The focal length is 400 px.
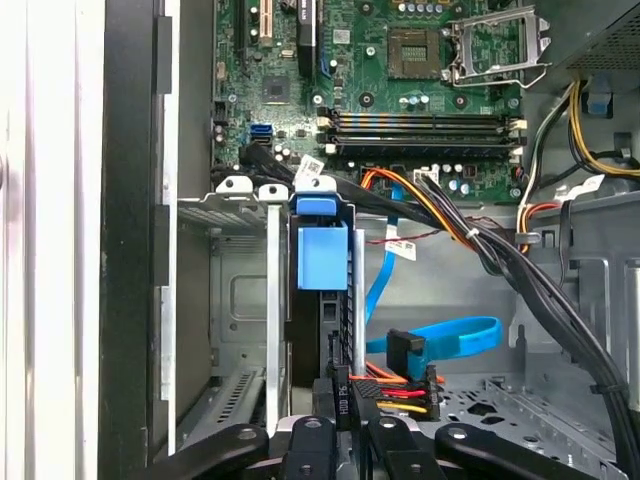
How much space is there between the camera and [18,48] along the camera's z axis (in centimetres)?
32.6

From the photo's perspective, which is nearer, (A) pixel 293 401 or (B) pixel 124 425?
(B) pixel 124 425

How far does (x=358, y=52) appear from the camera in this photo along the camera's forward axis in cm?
31.4

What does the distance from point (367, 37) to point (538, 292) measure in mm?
230

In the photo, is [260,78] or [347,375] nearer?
[347,375]

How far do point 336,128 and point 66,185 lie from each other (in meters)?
0.23

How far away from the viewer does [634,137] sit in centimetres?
32.6

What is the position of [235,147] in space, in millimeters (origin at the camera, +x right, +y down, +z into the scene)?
(-63, -75, 306)

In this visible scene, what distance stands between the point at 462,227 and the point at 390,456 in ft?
0.61

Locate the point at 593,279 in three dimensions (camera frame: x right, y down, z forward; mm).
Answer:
(167, 21, 238)

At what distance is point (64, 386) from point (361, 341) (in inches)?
10.82

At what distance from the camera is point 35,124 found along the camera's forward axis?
0.32 metres

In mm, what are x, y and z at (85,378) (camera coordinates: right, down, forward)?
(-188, 109, 318)

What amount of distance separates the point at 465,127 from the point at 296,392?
0.24 metres

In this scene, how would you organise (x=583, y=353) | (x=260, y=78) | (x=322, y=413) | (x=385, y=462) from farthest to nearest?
(x=260, y=78)
(x=583, y=353)
(x=322, y=413)
(x=385, y=462)

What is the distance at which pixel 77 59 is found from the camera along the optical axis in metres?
0.33

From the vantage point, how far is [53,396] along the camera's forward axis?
1.041ft

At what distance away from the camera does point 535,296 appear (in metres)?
0.21

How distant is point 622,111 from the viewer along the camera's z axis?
32.8 cm

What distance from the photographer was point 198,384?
0.26 metres

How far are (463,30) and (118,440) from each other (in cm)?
34.8

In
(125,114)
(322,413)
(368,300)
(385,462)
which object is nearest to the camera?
(385,462)

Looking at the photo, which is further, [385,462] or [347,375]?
[347,375]
